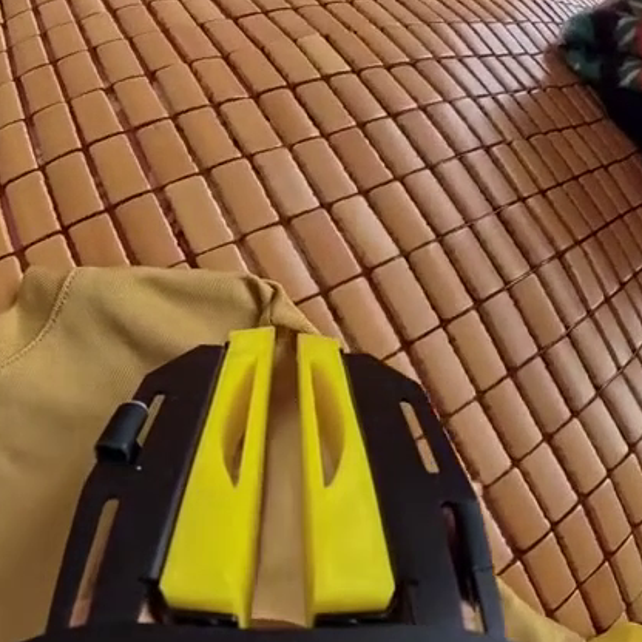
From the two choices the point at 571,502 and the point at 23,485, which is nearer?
the point at 23,485

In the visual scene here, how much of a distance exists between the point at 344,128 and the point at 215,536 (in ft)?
0.774

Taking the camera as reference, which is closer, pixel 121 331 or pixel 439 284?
pixel 121 331

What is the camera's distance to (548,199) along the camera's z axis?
27.2 cm

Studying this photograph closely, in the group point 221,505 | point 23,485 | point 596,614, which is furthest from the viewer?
point 596,614

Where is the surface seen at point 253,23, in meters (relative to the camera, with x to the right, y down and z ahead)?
(-0.044, -0.208, 0.260)

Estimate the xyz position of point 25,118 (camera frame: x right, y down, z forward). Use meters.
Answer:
(-0.168, -0.119, 0.198)

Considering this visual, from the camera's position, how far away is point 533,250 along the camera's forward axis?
0.251m

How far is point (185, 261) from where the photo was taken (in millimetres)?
194

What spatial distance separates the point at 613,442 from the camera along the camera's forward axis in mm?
222

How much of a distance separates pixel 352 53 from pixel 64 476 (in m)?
0.303

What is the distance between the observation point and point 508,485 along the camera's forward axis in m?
0.199

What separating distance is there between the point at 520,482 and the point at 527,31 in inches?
16.18

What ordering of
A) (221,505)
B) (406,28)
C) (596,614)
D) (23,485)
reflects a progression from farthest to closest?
(406,28) → (596,614) → (23,485) → (221,505)

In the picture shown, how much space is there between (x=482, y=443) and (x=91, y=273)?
0.200 metres

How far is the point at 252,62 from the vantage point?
246 mm

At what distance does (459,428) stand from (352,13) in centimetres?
30.5

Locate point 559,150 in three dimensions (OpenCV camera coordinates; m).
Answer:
(0.185, -0.131, 0.293)

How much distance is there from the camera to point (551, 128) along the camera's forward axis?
0.300 meters

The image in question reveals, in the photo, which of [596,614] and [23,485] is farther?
[596,614]

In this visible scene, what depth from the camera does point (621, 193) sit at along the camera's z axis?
0.984 feet

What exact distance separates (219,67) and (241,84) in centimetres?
2.0

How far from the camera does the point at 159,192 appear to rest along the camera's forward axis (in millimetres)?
202
